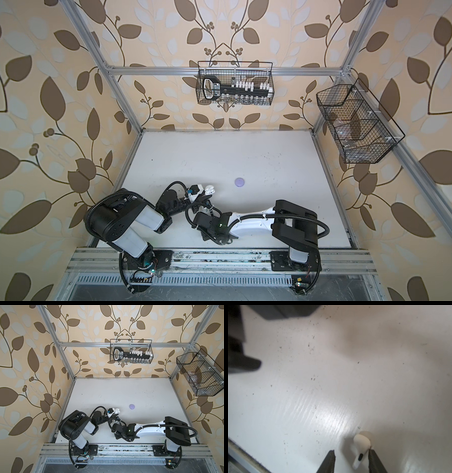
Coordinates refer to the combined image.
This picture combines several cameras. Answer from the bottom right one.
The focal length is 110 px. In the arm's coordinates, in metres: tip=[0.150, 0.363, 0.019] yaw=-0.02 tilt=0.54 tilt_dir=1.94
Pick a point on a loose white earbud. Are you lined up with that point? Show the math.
Loose white earbud: pixel (361, 444)
Going straight down, the gripper lands at: (353, 450)
Offset right in the picture ~ 0.010 m
Offset up in the picture ~ 0.007 m
Picture right, in the arm's axes = (cos(yaw), sin(yaw)) = (cos(-0.02), sin(-0.02)) = (1.000, -0.020)
Picture up, in the arm's axes = (-sin(yaw), cos(yaw)) = (0.020, 1.000)
Move = offset right * picture right + offset up * picture up = 0.010 * (1.000, -0.020) + 0.007 * (0.020, 1.000) = (0.010, 0.007) m
New position = tip + move = (0.150, 0.363) + (0.010, 0.007) = (0.160, 0.370) m
Distance to move = sqrt(0.010**2 + 0.007**2) = 0.012 m
Lined up (within 0.02 m)? 0.012 < 0.02, so yes
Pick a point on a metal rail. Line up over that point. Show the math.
Metal rail: pixel (246, 457)
Going straight down, the gripper lands at: (353, 450)
Offset right in the picture ~ -0.142 m
Offset up in the picture ~ -0.024 m
Picture right, in the arm's axes = (cos(yaw), sin(yaw)) = (cos(-0.02), sin(-0.02)) = (1.000, -0.020)
Picture up, in the arm's axes = (-sin(yaw), cos(yaw)) = (0.020, 1.000)
Move = offset right * picture right + offset up * picture up = -0.142 * (1.000, -0.020) + (-0.024) * (0.020, 1.000) = (-0.142, -0.021) m
New position = tip + move = (0.150, 0.363) + (-0.142, -0.021) = (0.008, 0.342) m
Distance to move = sqrt((-0.142)**2 + (-0.021)**2) = 0.144 m
Lined up before moving (within 0.02 m)? 0.144 >= 0.02, so no
